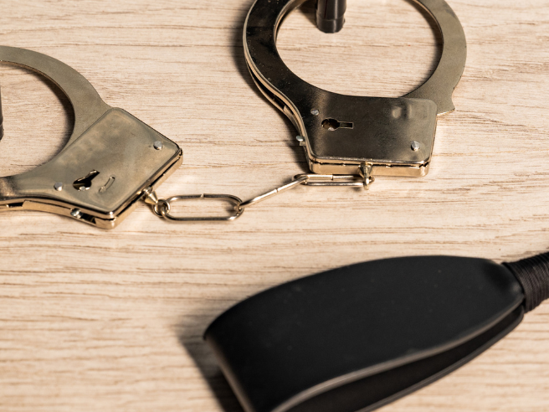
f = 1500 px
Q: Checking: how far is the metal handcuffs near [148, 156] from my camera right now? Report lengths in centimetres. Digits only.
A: 51.2
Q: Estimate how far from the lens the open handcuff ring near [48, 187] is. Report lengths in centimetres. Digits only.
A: 49.6
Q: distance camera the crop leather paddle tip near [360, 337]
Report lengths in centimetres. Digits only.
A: 45.0
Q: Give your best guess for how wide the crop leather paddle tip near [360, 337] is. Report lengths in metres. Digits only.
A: 0.043
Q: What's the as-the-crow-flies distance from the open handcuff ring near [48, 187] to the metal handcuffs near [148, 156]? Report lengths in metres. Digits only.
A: 0.036
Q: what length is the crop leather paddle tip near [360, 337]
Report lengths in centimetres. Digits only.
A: 9.2
